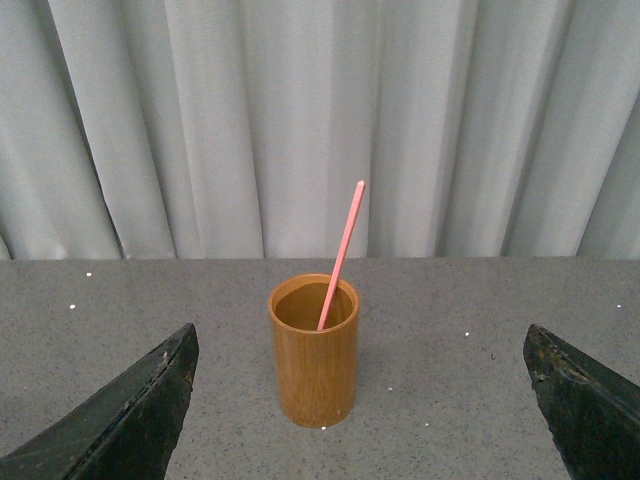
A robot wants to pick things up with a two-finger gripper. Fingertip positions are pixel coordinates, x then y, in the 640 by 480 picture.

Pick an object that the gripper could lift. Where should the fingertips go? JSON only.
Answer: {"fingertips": [[265, 310], [362, 310]]}

